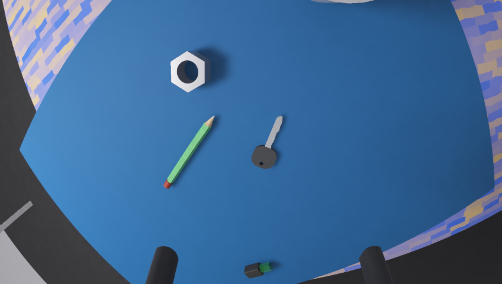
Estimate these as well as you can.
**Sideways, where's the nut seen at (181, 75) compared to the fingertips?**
left by 7.7 centimetres

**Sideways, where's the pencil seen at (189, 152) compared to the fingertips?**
left by 7.6 centimetres

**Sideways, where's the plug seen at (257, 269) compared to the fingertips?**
left by 0.3 centimetres

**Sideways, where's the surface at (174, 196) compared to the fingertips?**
left by 10.5 centimetres

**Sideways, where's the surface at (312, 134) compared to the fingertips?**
right by 4.5 centimetres

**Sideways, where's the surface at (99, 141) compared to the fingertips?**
left by 20.5 centimetres

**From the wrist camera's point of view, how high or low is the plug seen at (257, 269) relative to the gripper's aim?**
down by 18.7 centimetres

